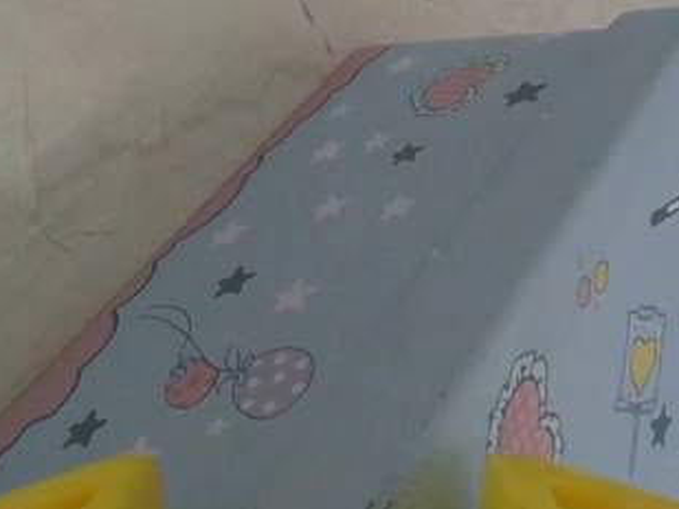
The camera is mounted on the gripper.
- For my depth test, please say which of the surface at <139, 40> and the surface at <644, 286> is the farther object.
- The surface at <139, 40>
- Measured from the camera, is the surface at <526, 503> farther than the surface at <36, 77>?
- No
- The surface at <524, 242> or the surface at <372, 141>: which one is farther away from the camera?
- The surface at <372, 141>
